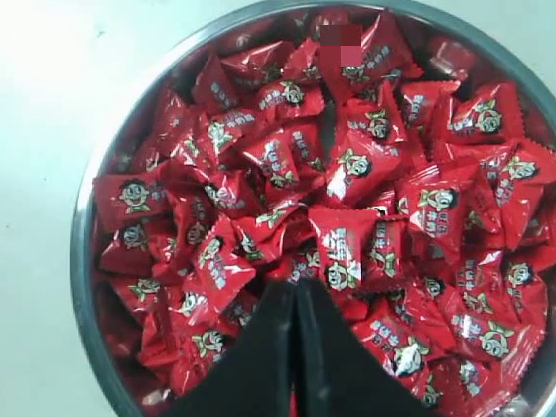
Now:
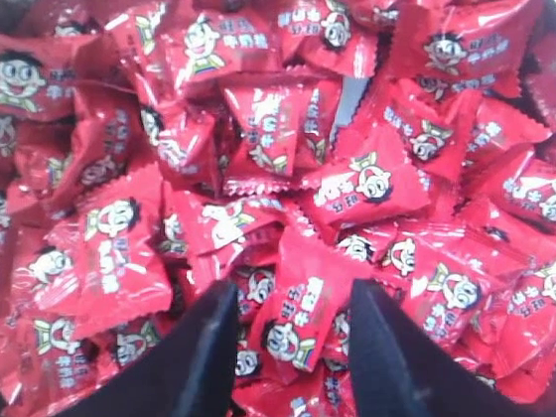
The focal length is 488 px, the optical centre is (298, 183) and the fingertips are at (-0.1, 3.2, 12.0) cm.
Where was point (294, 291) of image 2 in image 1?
[329, 241]
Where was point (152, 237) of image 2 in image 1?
[235, 250]
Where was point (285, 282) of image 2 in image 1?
[322, 240]
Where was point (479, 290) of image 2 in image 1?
[452, 191]
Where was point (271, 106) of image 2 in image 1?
[269, 147]
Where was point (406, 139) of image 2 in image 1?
[366, 131]
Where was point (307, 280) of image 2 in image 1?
[334, 232]
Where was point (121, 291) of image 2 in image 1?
[228, 283]
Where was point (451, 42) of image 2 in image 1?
[352, 63]
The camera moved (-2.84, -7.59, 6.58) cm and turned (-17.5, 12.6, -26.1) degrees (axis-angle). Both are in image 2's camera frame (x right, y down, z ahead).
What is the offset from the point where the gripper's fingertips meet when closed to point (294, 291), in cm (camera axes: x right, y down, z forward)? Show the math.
Same point in image 1: (329, 241)
Lens distortion: small
Corrected for the turn = (329, 241) rotated by (17.5, -12.6, 26.1) degrees = (229, 78)
Shift in y = 78 − 291 = -213 px
Pixels from centre = 78 − 183 = -105 px
Depth = (focal length × move down − pixels from centre × move ahead) / shift = (488 × (-7.59) − (-105) × 6.58) / (-213) = (-3703.92 − (-690.9)) / (-213) = -3013.02 / (-213) = 14.1 cm
Right of the camera = (x − centre x) × depth / focal length = (294 − 298) × 14.1 / 488 = -0.1 cm
Down from the camera = (y − centre y) × depth / focal length = (291 − 183) × 14.1 / 488 = 3.1 cm
Offset = (right, down, depth) − fingertips = (-0.1, 3.1, 14.1) − (-0.1, 3.2, 12.0) = (0.0, -0.1, 2.1) cm
Would closing now pinch that exact spot? no
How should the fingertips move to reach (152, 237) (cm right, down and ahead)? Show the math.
Same point in image 1: (235, 250)
Lens distortion: small
Corrected for the turn = (235, 250) rotated by (17.5, -12.6, 26.1) degrees = (132, 41)
Shift in y = 41 − 237 = -196 px
Pixels from centre = 41 − 183 = -142 px
Depth = (focal length × move down − pixels from centre × move ahead) / shift = (488 × (-7.59) − (-142) × 6.58) / (-196) = (-3703.92 − (-934.36)) / (-196) = -2769.56 / (-196) = 14.1 cm
Right of the camera = (x − centre x) × depth / focal length = (152 − 298) × 14.1 / 488 = -4.2 cm
Down from the camera = (y − centre y) × depth / focal length = (237 − 183) × 14.1 / 488 = 1.6 cm
Offset = (right, down, depth) − fingertips = (-4.2, 1.6, 14.1) − (-0.1, 3.2, 12.0) = (-4.1, -1.6, 2.1) cm
Would closing now pinch that exact spot? no
